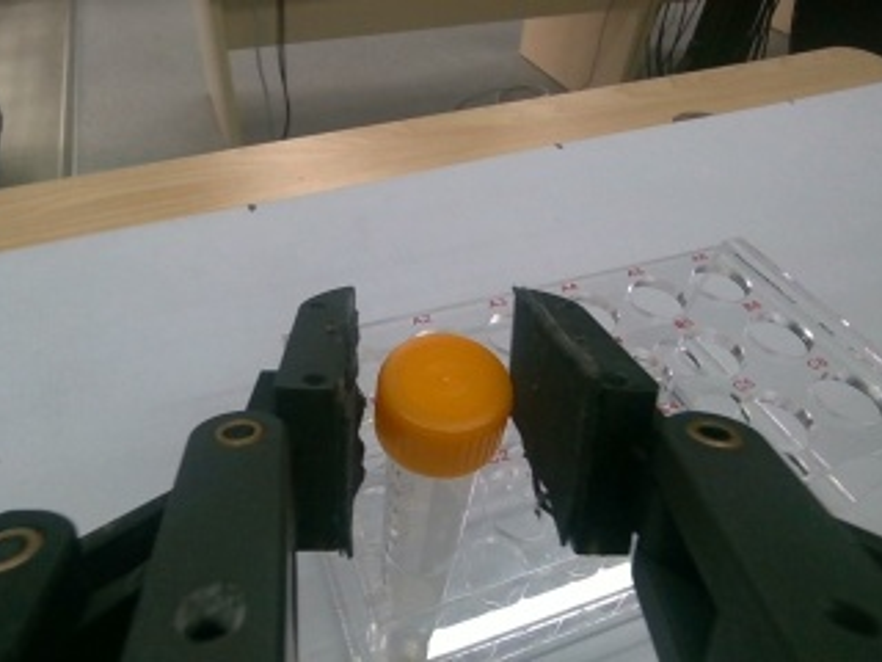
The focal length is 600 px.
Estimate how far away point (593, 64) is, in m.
1.780
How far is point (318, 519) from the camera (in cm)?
8.2
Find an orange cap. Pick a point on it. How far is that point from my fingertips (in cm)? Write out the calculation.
Where the fingertips would meet: at (427, 341), depth ≈ 11.2 cm
Orange cap: at (445, 390), depth ≈ 7.9 cm
Ahead = object depth - fingertip depth = 7.9 - 11.2 = -3.3 cm
Right of the fingertips ≈ -0.1 cm
Down from the fingertips ≈ 0.6 cm
Total distance = √(ahead² + right² + down²) = √((-3.3)² + (-0.1)² + 0.6²) = 3.4 cm
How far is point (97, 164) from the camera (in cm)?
173.7
